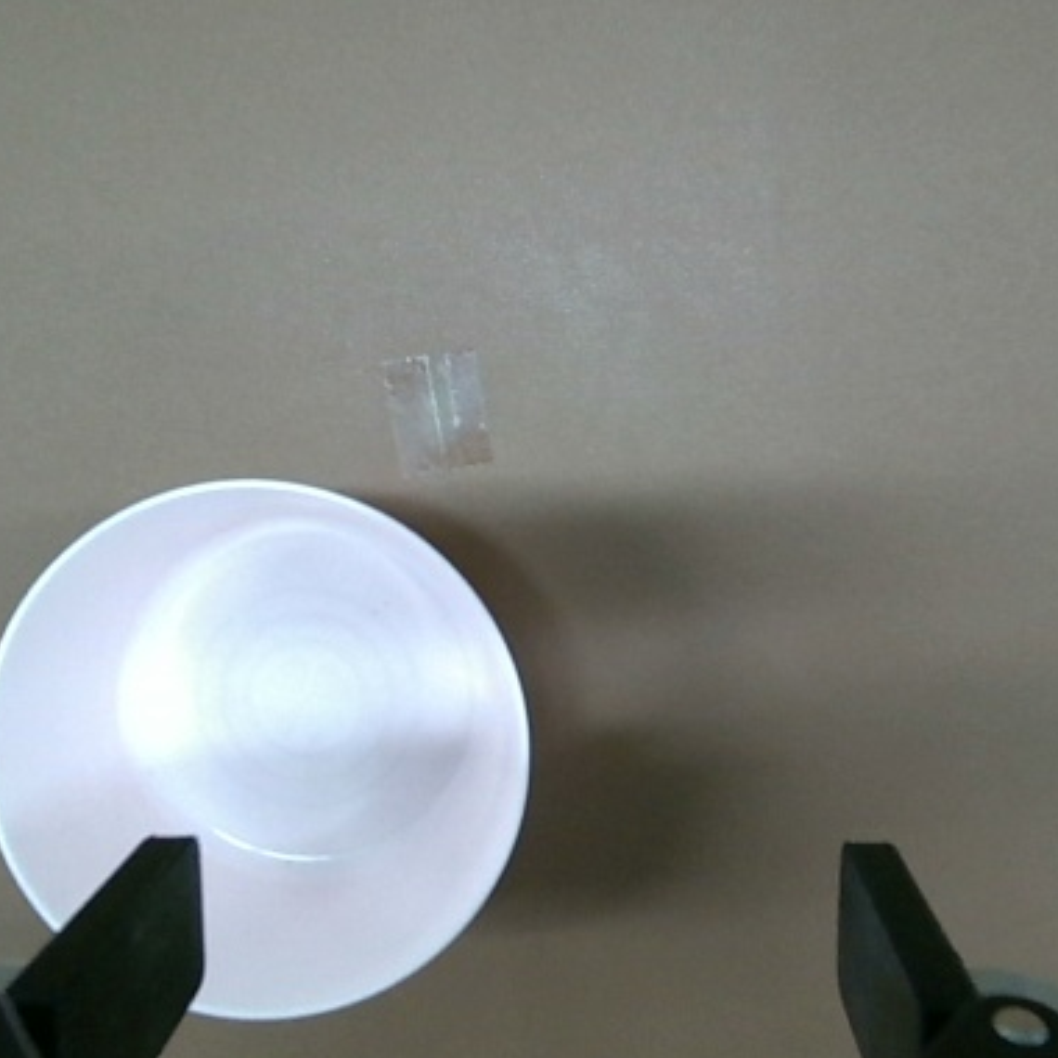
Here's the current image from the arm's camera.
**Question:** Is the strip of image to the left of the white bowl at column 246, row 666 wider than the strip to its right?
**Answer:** No

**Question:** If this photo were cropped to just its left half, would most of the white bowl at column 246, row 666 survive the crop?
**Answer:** Yes

